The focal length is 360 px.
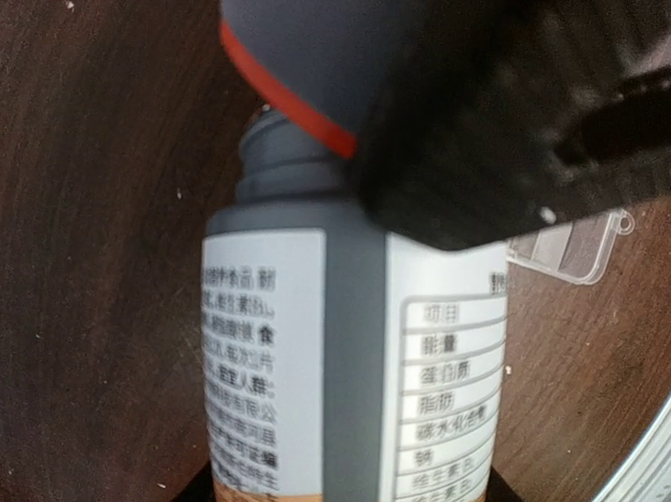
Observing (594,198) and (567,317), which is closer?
(594,198)

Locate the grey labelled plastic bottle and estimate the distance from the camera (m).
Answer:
(344,360), 0.042 m

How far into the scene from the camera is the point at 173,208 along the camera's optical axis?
0.433ft

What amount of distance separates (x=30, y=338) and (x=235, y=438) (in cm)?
17.5

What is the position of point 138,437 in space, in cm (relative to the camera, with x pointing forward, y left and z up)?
(15.3, 10.3, -9.6)

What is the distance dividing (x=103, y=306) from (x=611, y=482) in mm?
341

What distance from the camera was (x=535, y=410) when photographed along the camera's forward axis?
0.156m

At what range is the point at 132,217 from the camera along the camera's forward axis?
13.2cm

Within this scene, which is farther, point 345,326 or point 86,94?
point 86,94

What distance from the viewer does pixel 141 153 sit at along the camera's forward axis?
0.127m

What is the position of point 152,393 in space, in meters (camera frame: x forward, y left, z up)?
(0.147, 0.086, -0.066)

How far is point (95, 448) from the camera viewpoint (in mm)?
155

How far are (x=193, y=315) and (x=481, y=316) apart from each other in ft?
0.403

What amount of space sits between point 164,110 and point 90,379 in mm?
133

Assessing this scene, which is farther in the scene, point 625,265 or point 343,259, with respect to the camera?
point 625,265

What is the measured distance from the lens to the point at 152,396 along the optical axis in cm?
14.8

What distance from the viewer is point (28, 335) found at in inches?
5.54

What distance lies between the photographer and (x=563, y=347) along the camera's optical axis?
0.149 m
